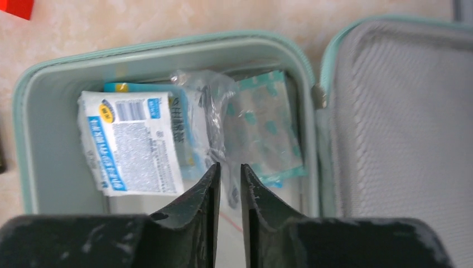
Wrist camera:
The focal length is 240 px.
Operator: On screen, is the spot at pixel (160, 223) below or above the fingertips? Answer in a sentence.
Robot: The spot at pixel (160, 223) appears below the fingertips in the camera image.
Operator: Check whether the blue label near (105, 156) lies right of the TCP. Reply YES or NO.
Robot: NO.
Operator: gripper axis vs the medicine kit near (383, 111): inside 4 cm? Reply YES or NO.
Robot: NO.
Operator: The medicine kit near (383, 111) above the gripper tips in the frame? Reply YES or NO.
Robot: YES.
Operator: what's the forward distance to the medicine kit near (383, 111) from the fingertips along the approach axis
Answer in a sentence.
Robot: Counting only the direction the gripper points, the medicine kit near (383, 111) is ahead of the jaw tips by 1.2 cm.
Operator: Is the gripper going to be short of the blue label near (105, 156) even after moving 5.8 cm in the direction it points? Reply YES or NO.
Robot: NO.
